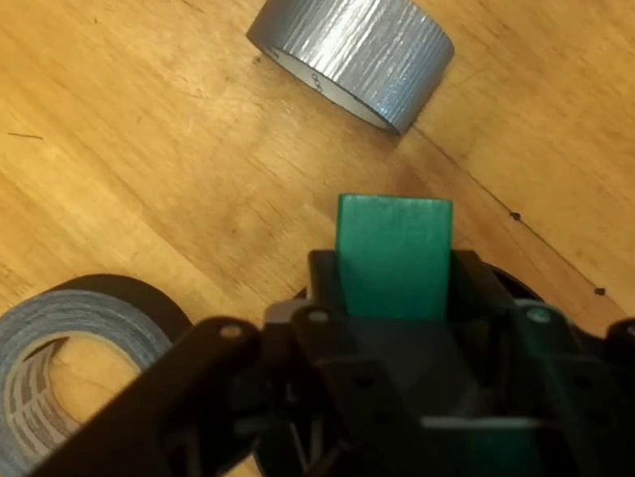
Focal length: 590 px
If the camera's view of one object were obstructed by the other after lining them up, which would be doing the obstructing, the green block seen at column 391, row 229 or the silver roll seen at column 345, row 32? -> the green block
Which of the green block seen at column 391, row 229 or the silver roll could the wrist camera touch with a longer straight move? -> the silver roll
